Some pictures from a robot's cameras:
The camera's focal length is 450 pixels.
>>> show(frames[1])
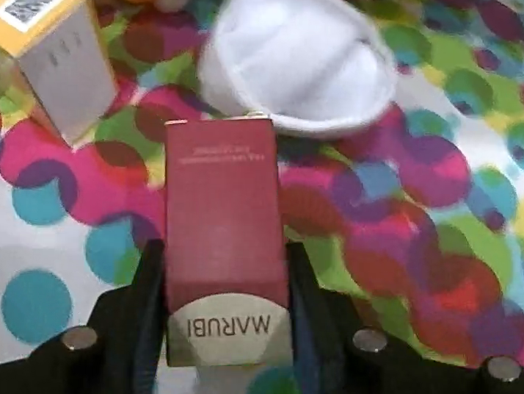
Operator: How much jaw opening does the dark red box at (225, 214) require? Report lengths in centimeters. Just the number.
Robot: 2.7
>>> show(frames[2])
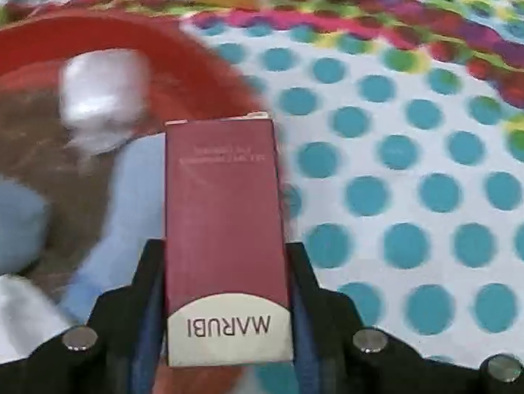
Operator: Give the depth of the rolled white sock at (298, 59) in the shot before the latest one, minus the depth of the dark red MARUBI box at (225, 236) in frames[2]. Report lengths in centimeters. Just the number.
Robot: 2.4
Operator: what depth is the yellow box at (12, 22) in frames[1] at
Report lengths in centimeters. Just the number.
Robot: 11.5
